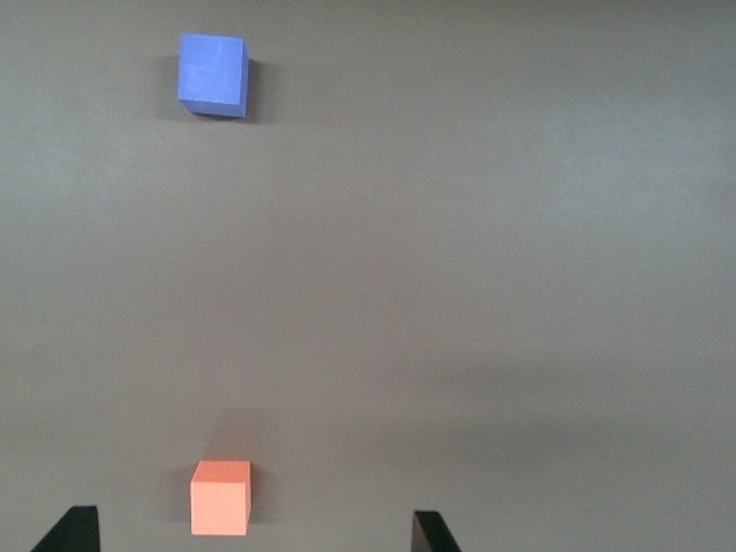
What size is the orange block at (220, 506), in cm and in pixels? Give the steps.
Physical span ≈ 8.2 cm
Edge pixels: (220, 461), (220, 534)
Span in the image = 534 − 461 = 73 px
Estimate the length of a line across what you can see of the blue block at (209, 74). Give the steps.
Physical span ≈ 6.4 cm
Edge pixels: (179, 73), (247, 77)
Span in the image = √((247 − 179)² + (77 − 73)²) = 68 px
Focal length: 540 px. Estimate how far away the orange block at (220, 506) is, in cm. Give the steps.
Distance from the camera = focal length × physical span / span in the image = 540 × 8.2 / 73 = 60.7 cm
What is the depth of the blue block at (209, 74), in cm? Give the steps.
Distance from the camera = focal length × physical span / span in the image = 540 × 6.4 / 68 = 50.8 cm
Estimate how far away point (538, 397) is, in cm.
62.6
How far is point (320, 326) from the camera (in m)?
0.61
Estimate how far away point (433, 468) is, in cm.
64.2
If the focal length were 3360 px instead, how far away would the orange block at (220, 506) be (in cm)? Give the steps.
Distance from the camera = focal length × physical span / span in the image = 3360 × 8.2 / 73 = 377.4 cm
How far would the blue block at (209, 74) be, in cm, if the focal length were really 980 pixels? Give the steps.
Distance from the camera = focal length × physical span / span in the image = 980 × 6.4 / 68 = 92.2 cm
